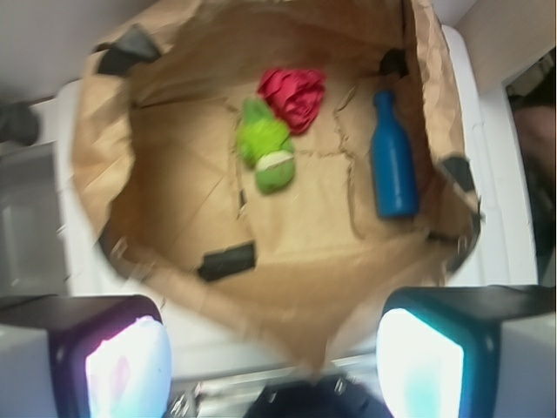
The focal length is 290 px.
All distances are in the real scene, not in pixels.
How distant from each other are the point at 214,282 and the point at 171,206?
8.1 centimetres

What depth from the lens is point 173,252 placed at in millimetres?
266

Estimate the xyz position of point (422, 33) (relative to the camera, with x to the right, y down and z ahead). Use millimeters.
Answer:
(87, -99, 149)

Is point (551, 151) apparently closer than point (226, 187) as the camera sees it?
No

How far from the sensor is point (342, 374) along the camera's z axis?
0.25 meters

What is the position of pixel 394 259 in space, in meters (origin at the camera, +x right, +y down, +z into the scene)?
(0.106, 0.038, 0.231)

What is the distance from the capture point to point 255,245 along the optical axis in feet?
0.87

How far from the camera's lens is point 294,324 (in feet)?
0.60

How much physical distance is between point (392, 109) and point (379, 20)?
0.09 metres

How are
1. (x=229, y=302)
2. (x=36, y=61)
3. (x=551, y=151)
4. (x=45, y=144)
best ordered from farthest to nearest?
(x=551, y=151), (x=45, y=144), (x=36, y=61), (x=229, y=302)

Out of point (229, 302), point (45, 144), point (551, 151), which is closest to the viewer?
point (229, 302)

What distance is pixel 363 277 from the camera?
9.20 inches

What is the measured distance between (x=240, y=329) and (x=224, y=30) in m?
0.22

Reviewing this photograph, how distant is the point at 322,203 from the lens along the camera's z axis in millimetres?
267

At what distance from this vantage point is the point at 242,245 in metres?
0.27

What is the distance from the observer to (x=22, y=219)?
0.29 meters

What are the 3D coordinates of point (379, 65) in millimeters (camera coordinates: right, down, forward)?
(107, -137, 259)

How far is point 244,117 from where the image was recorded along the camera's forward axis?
0.25 metres

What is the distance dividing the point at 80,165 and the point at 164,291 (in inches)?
3.83

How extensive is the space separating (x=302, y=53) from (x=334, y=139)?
3.28 inches

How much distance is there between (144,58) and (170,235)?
6.02 inches

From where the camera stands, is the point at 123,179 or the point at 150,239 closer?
the point at 123,179

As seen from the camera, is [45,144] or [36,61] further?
[45,144]
